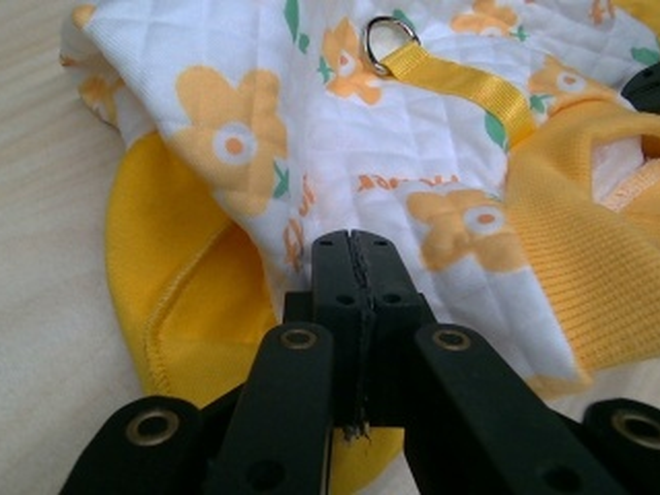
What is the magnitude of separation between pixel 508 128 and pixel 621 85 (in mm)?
71

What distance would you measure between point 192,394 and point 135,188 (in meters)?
0.046

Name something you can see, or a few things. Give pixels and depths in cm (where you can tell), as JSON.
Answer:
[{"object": "metal D-ring", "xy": [390, 31]}, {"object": "white quilted cloth", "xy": [364, 209], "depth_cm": 11.1}, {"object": "yellow hem", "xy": [174, 300], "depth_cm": 9.3}]

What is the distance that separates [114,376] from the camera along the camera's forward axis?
0.100m

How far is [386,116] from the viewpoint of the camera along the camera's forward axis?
134 millimetres

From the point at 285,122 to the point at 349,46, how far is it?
69 millimetres

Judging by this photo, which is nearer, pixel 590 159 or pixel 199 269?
pixel 199 269

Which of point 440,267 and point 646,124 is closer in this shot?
point 440,267

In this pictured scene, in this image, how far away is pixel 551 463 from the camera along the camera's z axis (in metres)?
0.049

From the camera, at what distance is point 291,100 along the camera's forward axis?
102mm

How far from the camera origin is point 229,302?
9.7 centimetres

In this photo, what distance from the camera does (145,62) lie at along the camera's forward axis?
0.082m

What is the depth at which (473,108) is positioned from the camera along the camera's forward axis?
13.8 cm

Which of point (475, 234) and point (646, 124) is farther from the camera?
point (646, 124)

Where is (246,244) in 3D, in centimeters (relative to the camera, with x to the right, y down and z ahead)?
(-1.9, -0.1, 10.0)

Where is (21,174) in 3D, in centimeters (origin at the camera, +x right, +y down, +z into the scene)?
(-8.3, -2.0, 11.6)

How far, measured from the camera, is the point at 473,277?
9.4 centimetres

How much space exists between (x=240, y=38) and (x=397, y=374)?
0.243ft
